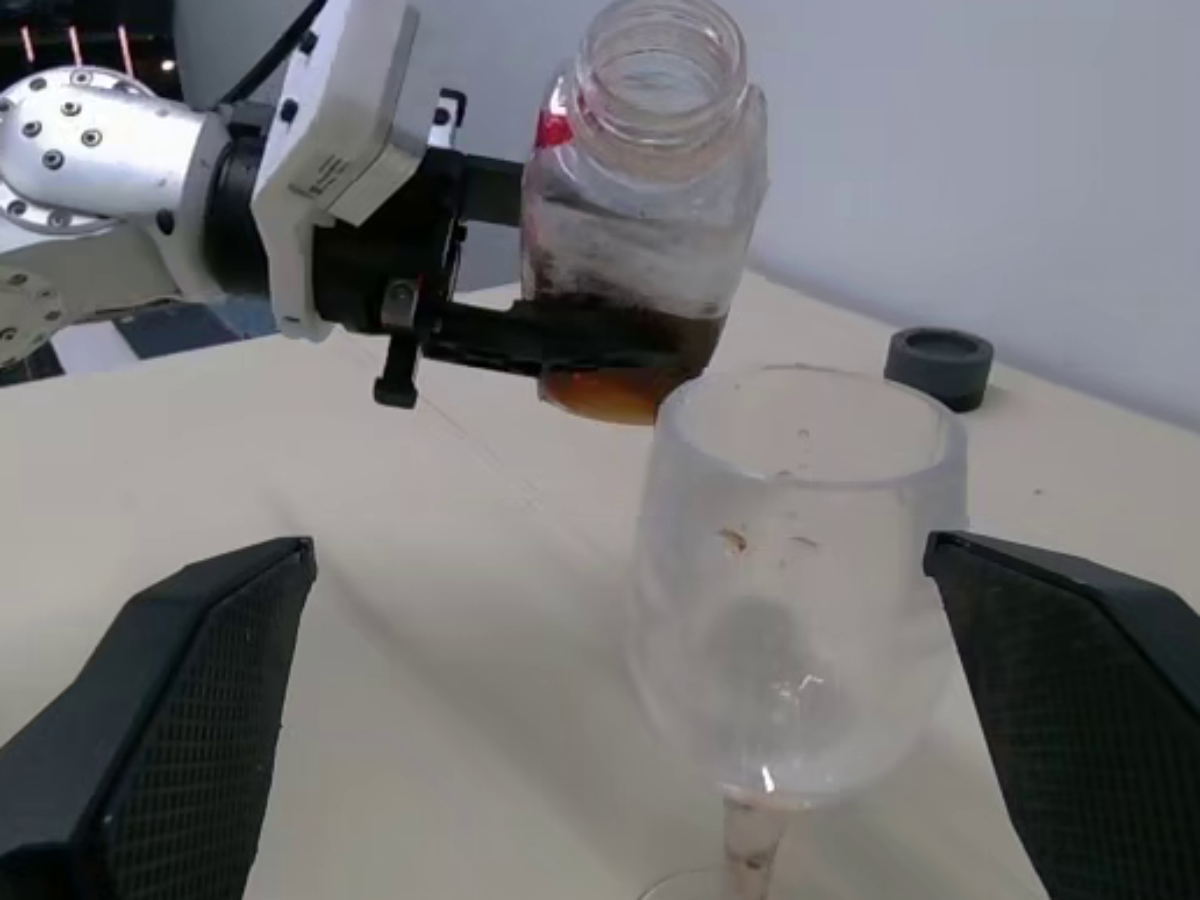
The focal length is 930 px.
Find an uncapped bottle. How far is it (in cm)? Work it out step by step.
Location: (640, 198)
Edge pixels: (524, 175), (749, 234)
Apparent span = sqrt((749 - 524)^2 + (234 - 175)^2) = 233 px
Real span ≈ 6.1 cm
Depth = focal length * real span / apparent span = 930 * 6.1 / 233 = 24.3 cm
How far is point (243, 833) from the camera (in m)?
0.079
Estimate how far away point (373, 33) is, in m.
0.207
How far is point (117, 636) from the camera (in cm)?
7.2
